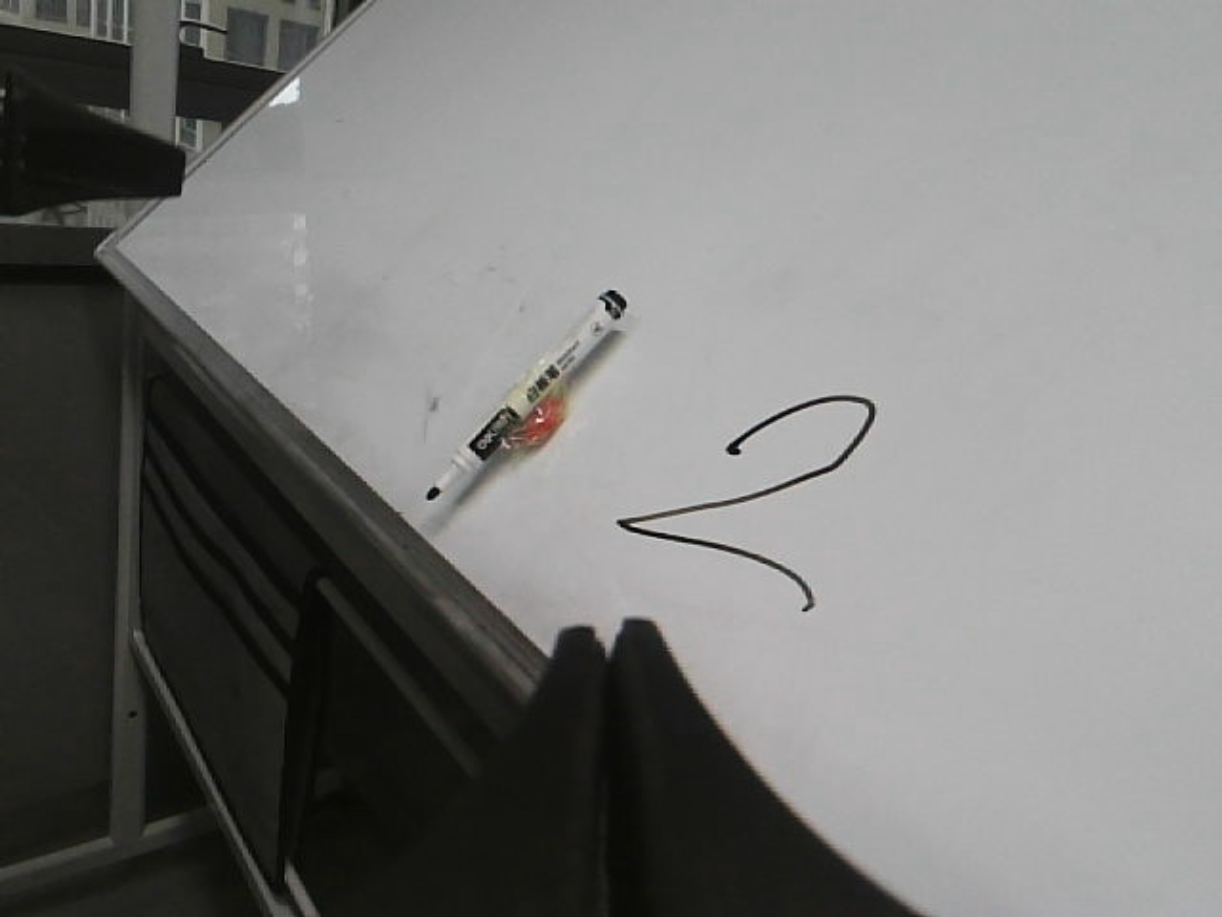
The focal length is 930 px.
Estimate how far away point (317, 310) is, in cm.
63.7
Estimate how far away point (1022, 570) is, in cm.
32.0
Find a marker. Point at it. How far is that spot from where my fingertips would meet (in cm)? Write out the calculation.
Where the fingertips would meet: at (623, 692), depth ≈ 11.7 cm
Marker: at (592, 329), depth ≈ 46.0 cm
Forward = object depth - fingertip depth = 46.0 - 11.7 = 34.3 cm
Right of the fingertips ≈ -1.3 cm
Down from the fingertips ≈ -8.5 cm
Straight-line distance = sqrt(forward^2 + right^2 + down^2) = sqrt(34.3^2 + (-1.3)^2 + (-8.5)^2) = 35.4 cm
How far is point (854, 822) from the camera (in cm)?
29.8
